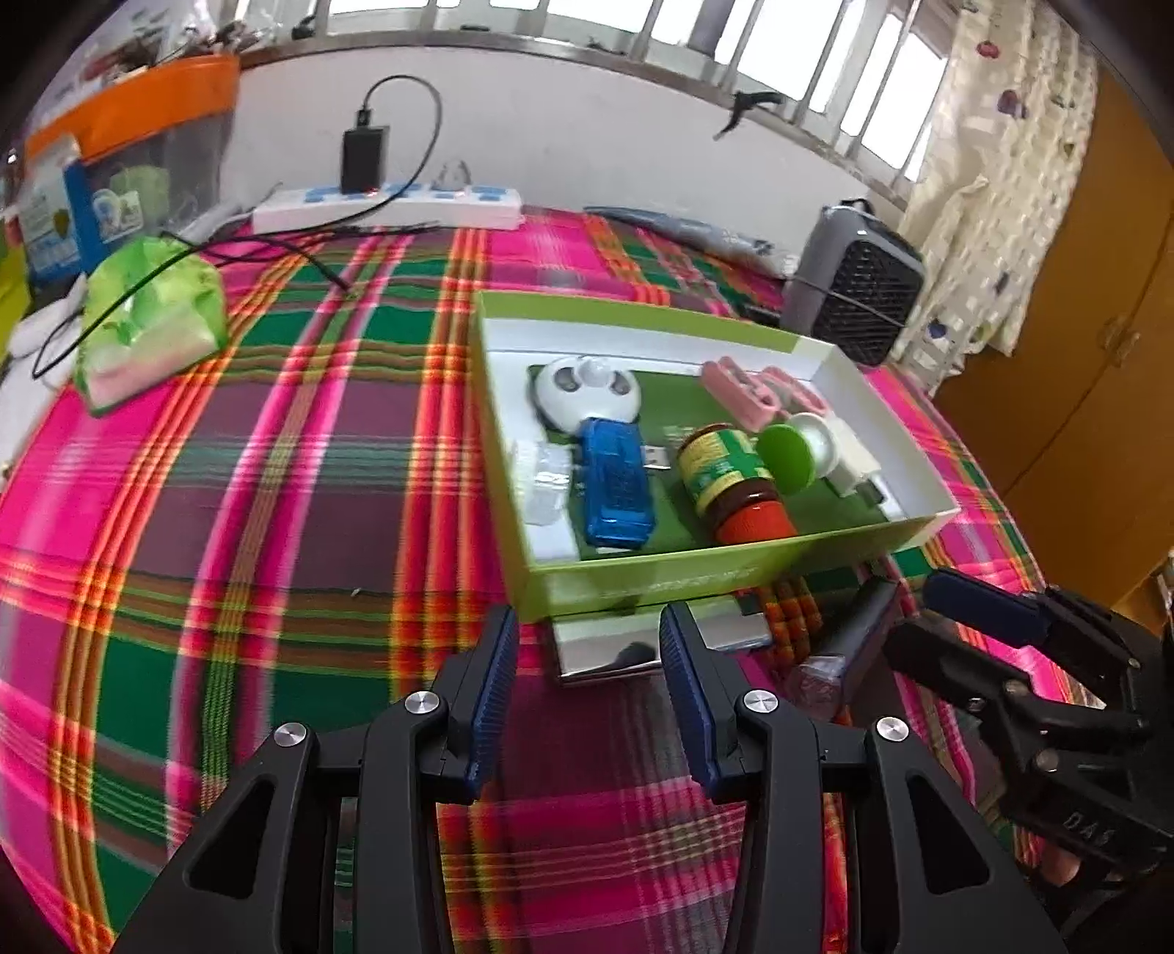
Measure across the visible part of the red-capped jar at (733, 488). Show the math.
True span ≈ 3.1 cm
Opposite edges: (693, 506), (770, 472)
Span in pixels = √((770 − 693)² + (506 − 472)²) = 84 px
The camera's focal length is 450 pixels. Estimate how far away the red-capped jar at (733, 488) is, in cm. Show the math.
Depth = focal length × true span / span in pixels = 450 × 3.1 / 84 = 16.6 cm
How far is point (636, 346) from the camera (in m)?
0.23
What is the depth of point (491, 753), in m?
0.08
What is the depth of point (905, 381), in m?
0.39
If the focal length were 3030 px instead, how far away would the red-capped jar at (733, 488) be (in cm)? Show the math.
Depth = focal length × true span / span in pixels = 3030 × 3.1 / 84 = 111.8 cm
